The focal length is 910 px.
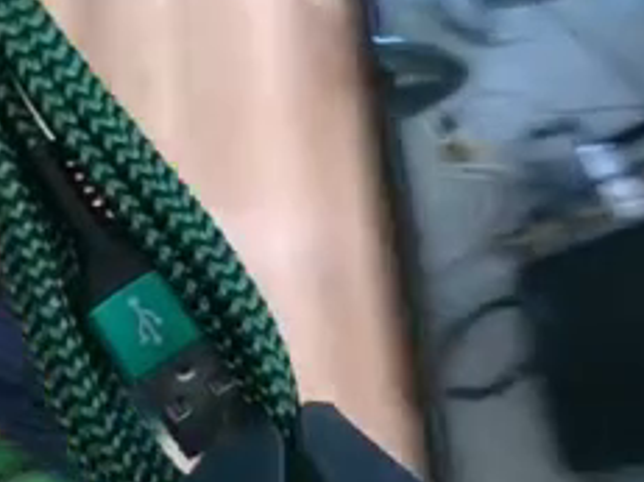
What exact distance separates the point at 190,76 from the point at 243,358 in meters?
0.422

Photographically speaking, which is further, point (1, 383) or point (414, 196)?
point (414, 196)

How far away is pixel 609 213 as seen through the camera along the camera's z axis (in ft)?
9.804

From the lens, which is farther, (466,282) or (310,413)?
(466,282)

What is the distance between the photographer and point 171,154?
1.542 feet

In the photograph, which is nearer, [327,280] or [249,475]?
[249,475]

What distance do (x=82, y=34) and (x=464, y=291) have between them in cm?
210.7

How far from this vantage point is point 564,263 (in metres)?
2.611

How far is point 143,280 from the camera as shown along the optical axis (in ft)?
0.352

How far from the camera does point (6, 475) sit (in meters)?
0.269

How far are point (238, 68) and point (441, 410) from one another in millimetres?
240

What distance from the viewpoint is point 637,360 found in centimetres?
242.5

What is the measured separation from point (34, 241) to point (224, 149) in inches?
15.96

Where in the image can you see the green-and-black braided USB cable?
(6, 121)

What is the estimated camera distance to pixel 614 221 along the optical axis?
117.13 inches

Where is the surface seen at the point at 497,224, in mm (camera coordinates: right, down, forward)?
(503, -45, 2782)

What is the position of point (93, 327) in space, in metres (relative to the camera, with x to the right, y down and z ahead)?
(-0.028, 0.010, 0.107)

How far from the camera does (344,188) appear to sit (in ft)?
1.942
